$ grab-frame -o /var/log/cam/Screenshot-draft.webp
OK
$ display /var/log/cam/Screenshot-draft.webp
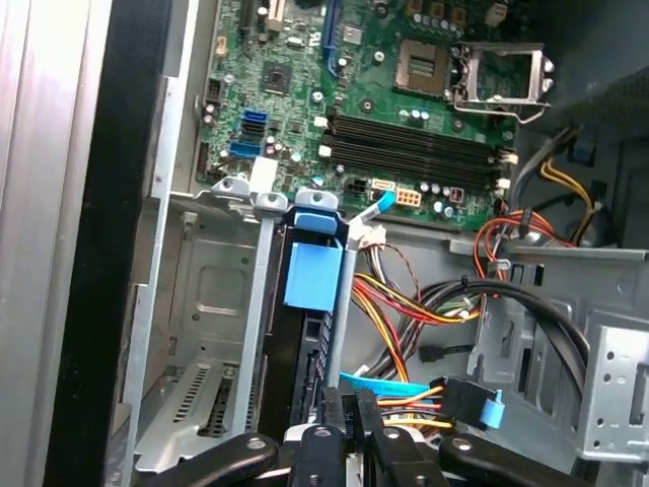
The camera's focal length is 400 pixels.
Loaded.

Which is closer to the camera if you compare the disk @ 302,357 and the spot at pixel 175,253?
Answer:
the disk @ 302,357
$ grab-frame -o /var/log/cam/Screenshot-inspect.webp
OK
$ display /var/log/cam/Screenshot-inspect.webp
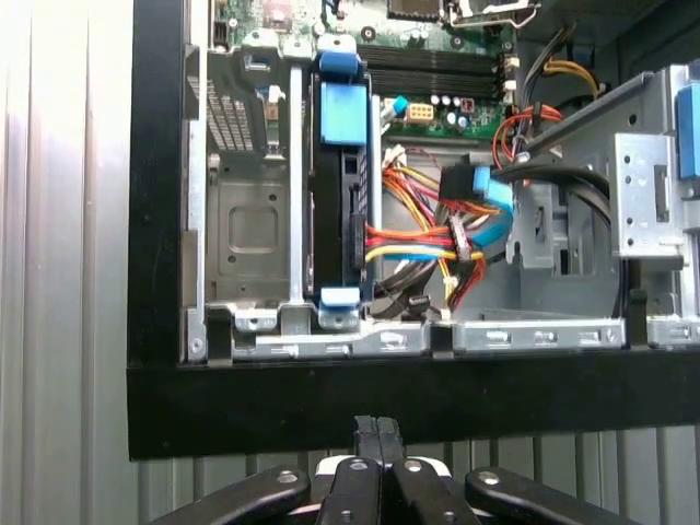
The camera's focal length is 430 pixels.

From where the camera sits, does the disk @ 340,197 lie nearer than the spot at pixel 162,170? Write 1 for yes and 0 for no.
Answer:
0
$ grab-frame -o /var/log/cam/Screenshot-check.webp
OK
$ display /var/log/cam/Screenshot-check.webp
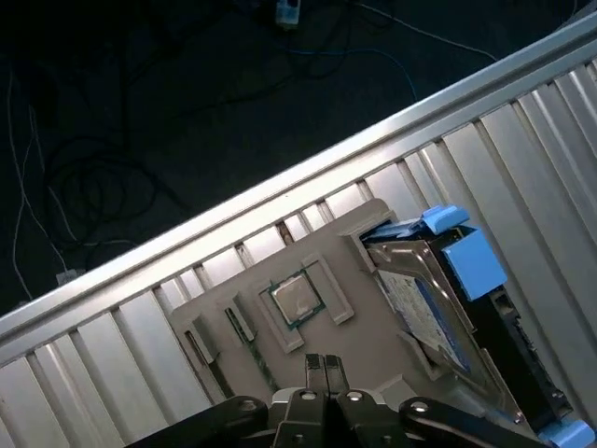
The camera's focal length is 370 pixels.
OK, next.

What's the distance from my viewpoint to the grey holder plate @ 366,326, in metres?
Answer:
0.312 m
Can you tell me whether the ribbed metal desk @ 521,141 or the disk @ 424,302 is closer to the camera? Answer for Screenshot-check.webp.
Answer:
the disk
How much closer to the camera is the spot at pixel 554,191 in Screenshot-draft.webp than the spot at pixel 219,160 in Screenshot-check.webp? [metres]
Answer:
0.808 m
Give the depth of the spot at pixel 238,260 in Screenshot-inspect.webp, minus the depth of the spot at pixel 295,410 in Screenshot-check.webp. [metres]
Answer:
0.232 m
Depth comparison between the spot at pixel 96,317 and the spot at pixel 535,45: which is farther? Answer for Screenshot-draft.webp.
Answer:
the spot at pixel 535,45
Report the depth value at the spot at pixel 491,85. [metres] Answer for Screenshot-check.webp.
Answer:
0.331 m
